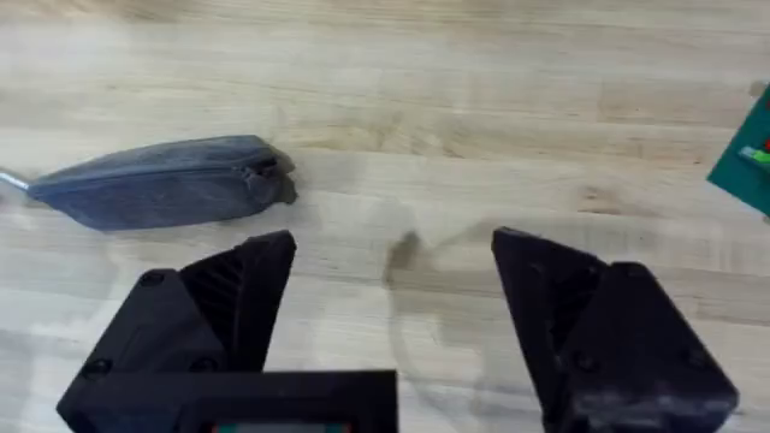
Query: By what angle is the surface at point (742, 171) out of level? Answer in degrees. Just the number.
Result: 3
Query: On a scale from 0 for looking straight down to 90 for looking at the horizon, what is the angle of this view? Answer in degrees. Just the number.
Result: 9
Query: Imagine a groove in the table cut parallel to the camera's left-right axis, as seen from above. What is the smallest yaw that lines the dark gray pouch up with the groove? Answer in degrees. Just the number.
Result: 10
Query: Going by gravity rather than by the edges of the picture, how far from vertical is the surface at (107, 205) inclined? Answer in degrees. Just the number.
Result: 27
